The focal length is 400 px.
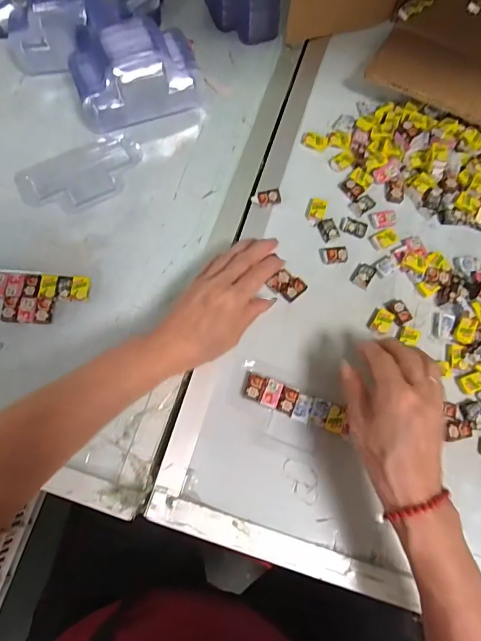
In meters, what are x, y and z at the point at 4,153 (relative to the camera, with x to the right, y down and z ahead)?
(-0.276, -0.195, 0.465)

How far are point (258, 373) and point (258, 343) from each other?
3.1cm

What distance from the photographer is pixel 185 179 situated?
46.8 centimetres

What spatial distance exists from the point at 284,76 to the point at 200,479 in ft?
1.620

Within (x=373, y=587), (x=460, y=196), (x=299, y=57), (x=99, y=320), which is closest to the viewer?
(x=373, y=587)

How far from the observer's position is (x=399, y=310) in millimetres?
419

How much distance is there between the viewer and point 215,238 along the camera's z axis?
17.56 inches

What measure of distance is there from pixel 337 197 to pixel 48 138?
1.156 ft

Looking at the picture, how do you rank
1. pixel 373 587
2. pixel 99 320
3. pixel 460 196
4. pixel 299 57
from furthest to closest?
pixel 299 57 > pixel 460 196 > pixel 99 320 > pixel 373 587

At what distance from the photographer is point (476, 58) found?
20.71 inches

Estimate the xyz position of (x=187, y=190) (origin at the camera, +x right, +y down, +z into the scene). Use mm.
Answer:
(-62, -150, 463)

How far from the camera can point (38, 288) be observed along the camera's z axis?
41.7 centimetres

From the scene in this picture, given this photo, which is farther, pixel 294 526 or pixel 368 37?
pixel 368 37

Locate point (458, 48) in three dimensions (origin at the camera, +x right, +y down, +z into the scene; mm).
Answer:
(291, -362, 532)

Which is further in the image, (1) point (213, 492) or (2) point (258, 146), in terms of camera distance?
(2) point (258, 146)

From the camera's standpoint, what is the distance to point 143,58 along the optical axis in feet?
1.372

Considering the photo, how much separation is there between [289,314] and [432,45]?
428 mm

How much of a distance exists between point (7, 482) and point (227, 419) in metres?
0.190

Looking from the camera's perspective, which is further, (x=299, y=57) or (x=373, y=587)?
(x=299, y=57)

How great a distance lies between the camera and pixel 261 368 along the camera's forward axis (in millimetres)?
400

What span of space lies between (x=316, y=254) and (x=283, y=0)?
1.094ft

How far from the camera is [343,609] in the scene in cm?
45.8

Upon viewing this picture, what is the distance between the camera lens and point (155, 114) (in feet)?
1.584
